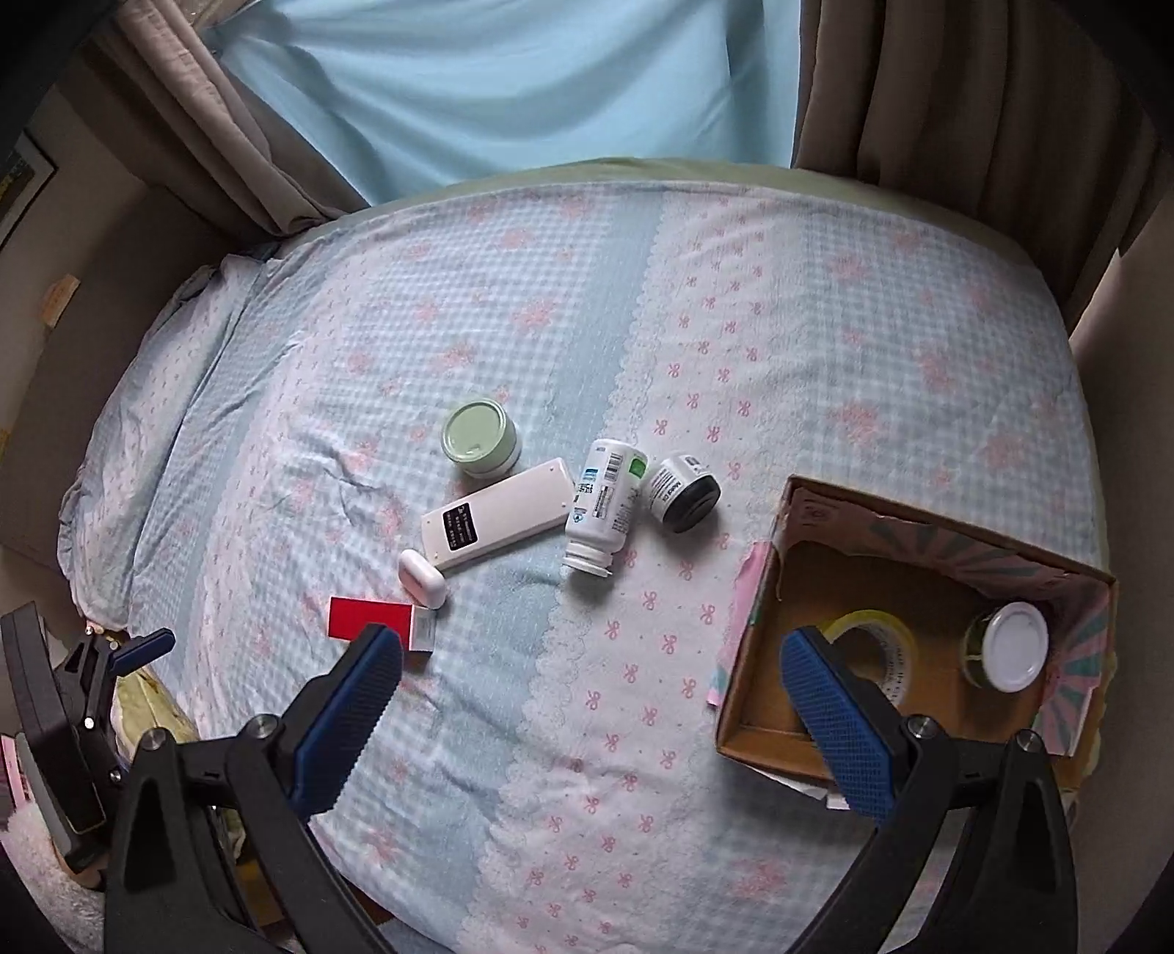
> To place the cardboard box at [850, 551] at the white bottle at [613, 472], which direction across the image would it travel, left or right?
left
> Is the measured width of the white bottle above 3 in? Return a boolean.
false
